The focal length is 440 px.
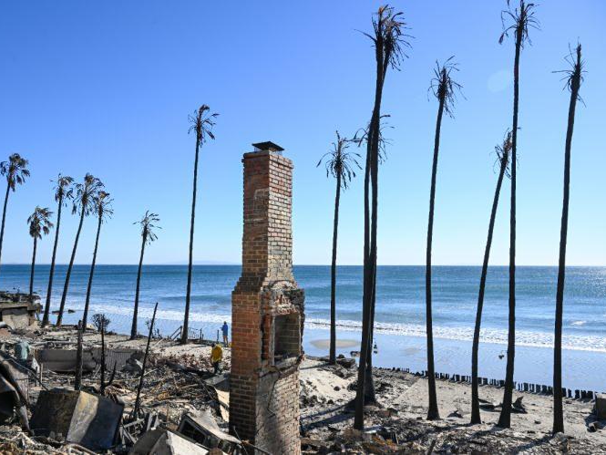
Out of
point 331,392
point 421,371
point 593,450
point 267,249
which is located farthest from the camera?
point 421,371

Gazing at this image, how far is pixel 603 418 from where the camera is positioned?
56.0 ft

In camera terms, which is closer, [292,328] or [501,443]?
[292,328]

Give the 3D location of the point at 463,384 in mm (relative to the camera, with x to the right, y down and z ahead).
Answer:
(7950, 7791, 22019)

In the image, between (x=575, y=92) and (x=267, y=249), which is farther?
(x=575, y=92)

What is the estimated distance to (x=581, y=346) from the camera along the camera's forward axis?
119 feet

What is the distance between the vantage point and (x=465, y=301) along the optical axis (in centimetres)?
7253

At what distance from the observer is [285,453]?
846 centimetres

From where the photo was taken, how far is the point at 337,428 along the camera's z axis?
13.3m

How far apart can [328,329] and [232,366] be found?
3923 cm

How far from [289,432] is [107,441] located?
3350 millimetres

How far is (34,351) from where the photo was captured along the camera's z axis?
47.6ft

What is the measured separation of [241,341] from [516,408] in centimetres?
1511

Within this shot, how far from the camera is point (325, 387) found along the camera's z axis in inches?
714

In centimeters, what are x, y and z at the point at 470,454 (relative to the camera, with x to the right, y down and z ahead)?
(427, 580, 1132)

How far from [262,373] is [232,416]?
1.01 m

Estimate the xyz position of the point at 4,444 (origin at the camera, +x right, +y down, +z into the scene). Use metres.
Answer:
(-3.90, 2.83, 5.59)

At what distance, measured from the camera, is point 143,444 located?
20.5 feet

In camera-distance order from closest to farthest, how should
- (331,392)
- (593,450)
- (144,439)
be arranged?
1. (144,439)
2. (593,450)
3. (331,392)

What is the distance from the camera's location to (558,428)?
46.1 ft

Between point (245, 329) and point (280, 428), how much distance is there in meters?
2.14

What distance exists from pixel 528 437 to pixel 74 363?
1457cm
